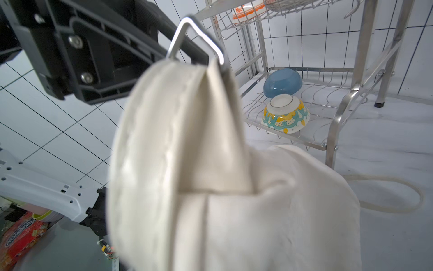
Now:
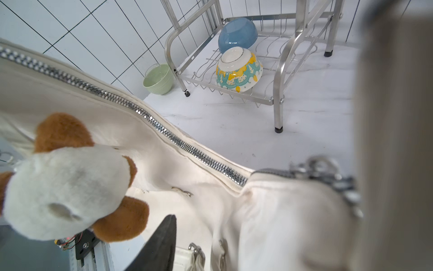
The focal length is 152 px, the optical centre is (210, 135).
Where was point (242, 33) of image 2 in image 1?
[288, 81]
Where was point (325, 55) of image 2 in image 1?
[376, 105]
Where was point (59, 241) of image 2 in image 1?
[106, 249]
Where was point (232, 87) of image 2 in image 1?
[280, 129]
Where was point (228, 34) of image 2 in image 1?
[273, 81]
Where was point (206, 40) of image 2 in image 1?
[252, 85]
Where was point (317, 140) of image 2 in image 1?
[375, 191]
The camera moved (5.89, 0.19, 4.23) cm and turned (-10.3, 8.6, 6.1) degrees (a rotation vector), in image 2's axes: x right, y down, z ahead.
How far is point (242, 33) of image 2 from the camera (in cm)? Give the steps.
Match in image 1: (288, 81)
Lens distortion: small, but non-square pixels can throw off triangulation
Depth ≈ 39.5 cm
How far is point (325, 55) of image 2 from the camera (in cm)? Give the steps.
Match in image 1: (376, 105)
Lens distortion: small, but non-square pixels can throw off triangulation
Depth ≈ 36.1 cm
